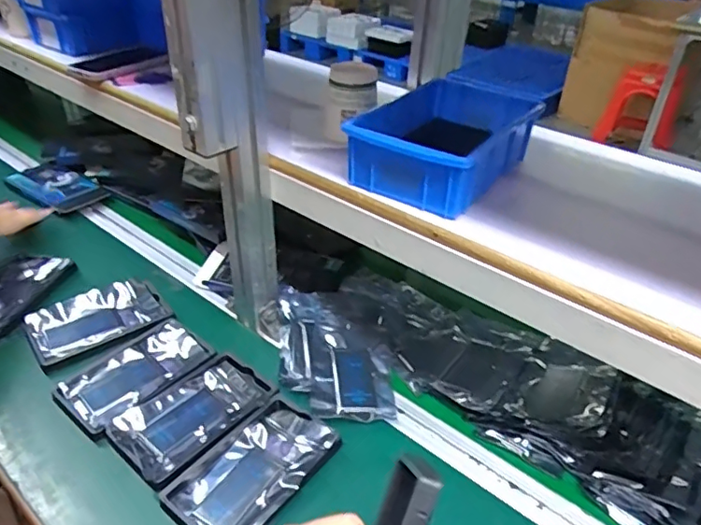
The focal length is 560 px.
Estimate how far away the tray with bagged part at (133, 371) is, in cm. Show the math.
Endpoints: (69, 416), (190, 332)
Actual size ~ 16.8 cm
Apparent size = sqrt((190 - 69)**2 + (416 - 332)**2) = 147 px
Depth = focal length * actual size / apparent size = 560 * 16.8 / 147 = 64.0 cm
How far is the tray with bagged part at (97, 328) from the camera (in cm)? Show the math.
Endpoints: (30, 345), (158, 293)
Actual size ~ 17.4 cm
Apparent size = sqrt((158 - 30)**2 + (345 - 293)**2) = 138 px
Depth = focal length * actual size / apparent size = 560 * 17.4 / 138 = 70.6 cm
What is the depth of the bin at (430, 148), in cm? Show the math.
Endpoints: (341, 127), (532, 127)
Actual size ~ 20.1 cm
Apparent size = 532 - 341 = 191 px
Depth = focal length * actual size / apparent size = 560 * 20.1 / 191 = 58.9 cm
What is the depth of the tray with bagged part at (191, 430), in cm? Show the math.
Endpoints: (130, 464), (248, 367)
Actual size ~ 16.4 cm
Apparent size = sqrt((248 - 130)**2 + (464 - 367)**2) = 153 px
Depth = focal length * actual size / apparent size = 560 * 16.4 / 153 = 60.0 cm
